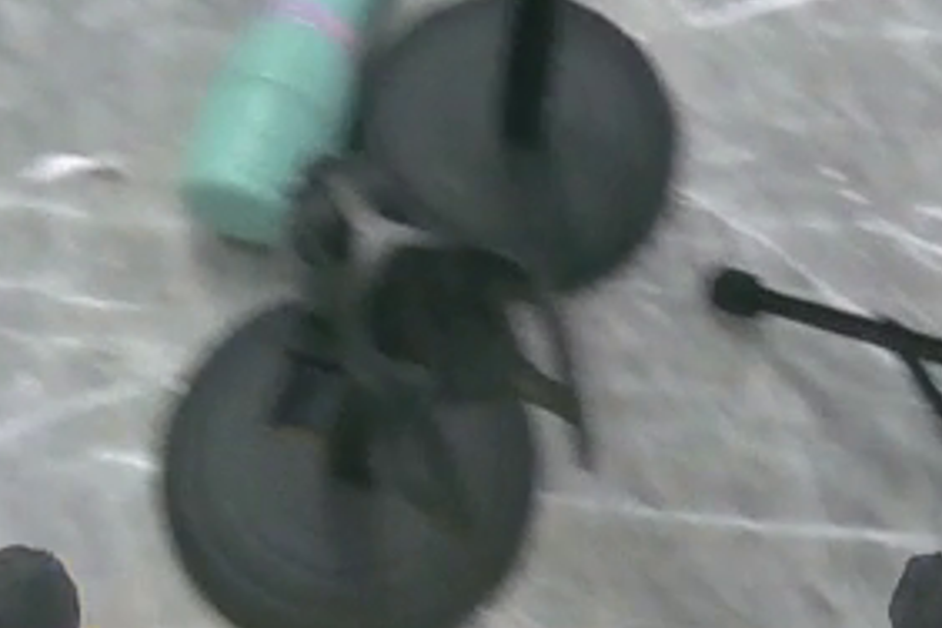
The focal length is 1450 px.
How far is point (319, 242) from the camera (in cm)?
26.9
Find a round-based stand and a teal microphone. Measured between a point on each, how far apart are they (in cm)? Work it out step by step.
Round-based stand: pixel (319, 559), depth ≈ 41.9 cm
Teal microphone: pixel (278, 98), depth ≈ 43.7 cm
Difference across the image ≈ 13.8 cm
Depth difference = 43.7 - 41.9 = 1.8 cm
Total distance = sqrt(difference across the image^2 + depth difference^2) = sqrt(13.8^2 + 1.8^2) = 13.9 cm
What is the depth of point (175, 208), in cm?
46.9
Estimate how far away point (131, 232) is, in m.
0.465
